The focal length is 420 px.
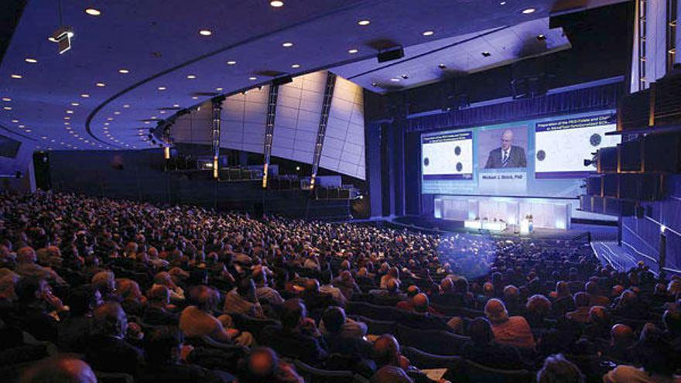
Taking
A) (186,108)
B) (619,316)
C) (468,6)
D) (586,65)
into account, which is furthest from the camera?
(586,65)

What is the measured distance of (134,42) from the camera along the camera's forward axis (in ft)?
21.8

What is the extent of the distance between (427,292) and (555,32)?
1350 centimetres

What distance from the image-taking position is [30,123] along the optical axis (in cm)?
1573

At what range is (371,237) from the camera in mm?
17781

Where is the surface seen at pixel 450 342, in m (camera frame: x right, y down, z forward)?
(1.04, 1.42, 3.98)

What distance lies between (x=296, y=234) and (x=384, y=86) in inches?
500

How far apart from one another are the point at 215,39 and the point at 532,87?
14.8 m

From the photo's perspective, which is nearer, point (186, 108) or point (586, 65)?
point (186, 108)

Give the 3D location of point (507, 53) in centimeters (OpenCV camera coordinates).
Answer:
(738, -609, 1867)

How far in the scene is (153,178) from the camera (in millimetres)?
29281

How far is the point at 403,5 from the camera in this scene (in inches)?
224

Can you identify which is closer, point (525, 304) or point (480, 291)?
point (525, 304)

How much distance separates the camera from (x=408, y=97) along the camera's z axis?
24891 millimetres

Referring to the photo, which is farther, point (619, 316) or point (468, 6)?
point (468, 6)

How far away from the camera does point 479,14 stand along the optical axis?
6.31 m

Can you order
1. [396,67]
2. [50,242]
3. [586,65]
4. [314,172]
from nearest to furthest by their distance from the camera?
[50,242]
[586,65]
[396,67]
[314,172]

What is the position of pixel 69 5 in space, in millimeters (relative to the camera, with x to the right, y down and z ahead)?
(-3196, -2188, 4973)

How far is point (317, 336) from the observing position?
386 centimetres

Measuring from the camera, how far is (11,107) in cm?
1216

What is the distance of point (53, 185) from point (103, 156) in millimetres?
4274

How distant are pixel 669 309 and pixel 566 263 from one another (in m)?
6.98

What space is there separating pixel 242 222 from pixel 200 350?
16.5m
